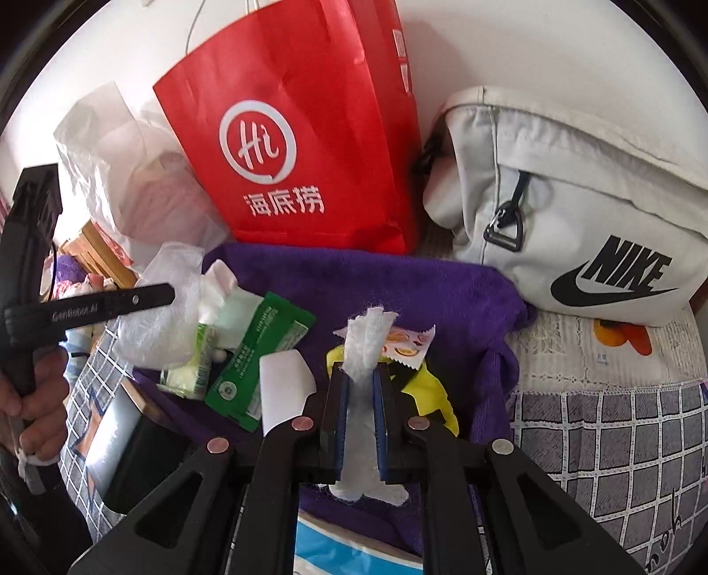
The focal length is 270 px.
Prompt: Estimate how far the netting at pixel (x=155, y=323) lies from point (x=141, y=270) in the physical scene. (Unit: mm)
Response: About 218 millimetres apart.

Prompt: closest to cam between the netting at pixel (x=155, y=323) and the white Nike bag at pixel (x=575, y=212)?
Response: The white Nike bag is closest.

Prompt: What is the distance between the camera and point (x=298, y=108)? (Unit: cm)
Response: I'd say 16.3 centimetres.

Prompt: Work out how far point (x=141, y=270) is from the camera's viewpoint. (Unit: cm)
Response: I'd estimate 30.4 centimetres.

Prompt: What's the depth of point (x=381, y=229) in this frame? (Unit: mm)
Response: Around 238 millimetres.

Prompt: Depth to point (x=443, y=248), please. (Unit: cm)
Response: It's 28.3 centimetres away.

